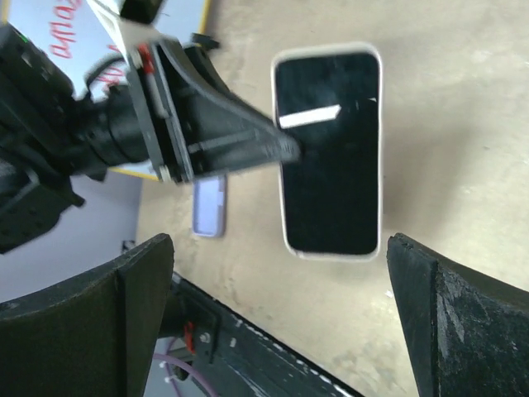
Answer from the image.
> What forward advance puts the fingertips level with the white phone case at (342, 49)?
approx. 13.7 centimeters
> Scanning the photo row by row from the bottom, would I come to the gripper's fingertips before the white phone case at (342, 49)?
yes
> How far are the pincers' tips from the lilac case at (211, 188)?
approx. 38.6 centimeters
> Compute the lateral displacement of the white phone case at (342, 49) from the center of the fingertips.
3.9 centimeters right
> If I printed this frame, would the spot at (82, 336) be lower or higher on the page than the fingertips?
lower
